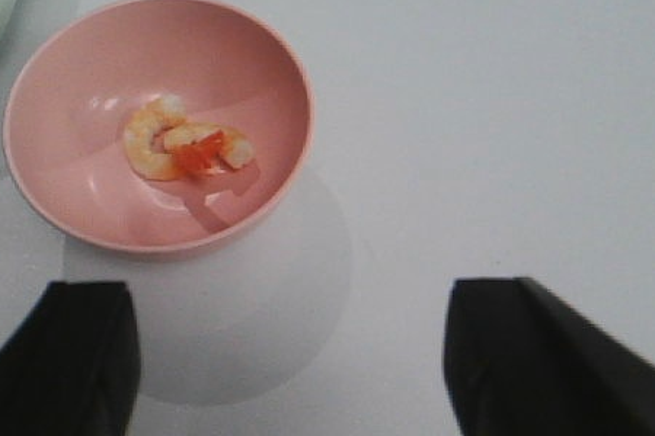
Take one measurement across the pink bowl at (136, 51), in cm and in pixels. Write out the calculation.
Physical size: about 13.2 cm
Opposite edges: (3, 127), (312, 127)
Apparent size = 312 - 3 = 309 px
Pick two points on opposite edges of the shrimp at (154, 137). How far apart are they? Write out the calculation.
Physical size: about 4.0 cm
Opposite edges: (154, 99), (154, 179)
Apparent size = 179 - 99 = 80 px
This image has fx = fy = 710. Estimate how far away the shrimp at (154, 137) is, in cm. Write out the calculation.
Distance = focal length * physical size / apparent size = 710 * 4.0 / 80 = 35.5 cm
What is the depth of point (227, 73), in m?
0.361
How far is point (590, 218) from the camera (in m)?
0.357
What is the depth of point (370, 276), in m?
0.338
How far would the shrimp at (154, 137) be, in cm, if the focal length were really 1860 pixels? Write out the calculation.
Distance = focal length * physical size / apparent size = 1860 * 4.0 / 80 = 93.0 cm
